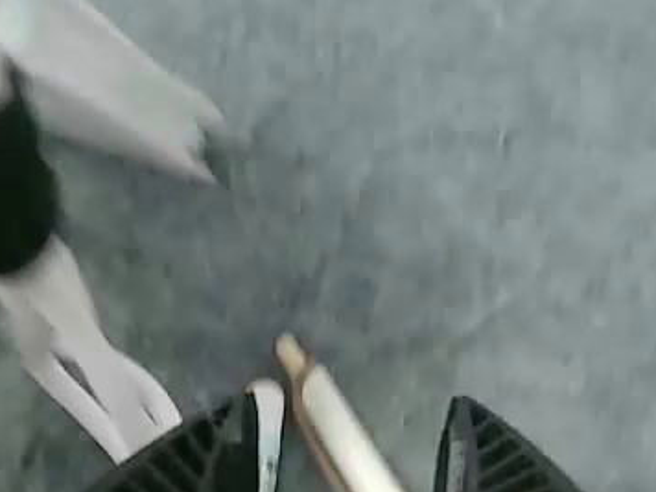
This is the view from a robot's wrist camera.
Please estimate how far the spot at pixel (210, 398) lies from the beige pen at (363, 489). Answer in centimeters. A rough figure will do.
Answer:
5 centimeters
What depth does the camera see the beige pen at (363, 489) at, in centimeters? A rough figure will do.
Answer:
21 centimeters
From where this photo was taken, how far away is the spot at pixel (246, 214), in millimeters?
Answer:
280 millimeters
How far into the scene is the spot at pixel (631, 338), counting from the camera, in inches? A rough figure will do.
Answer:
10 inches
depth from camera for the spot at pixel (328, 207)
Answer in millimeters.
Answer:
283 millimeters
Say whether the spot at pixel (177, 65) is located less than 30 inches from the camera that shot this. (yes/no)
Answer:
Yes
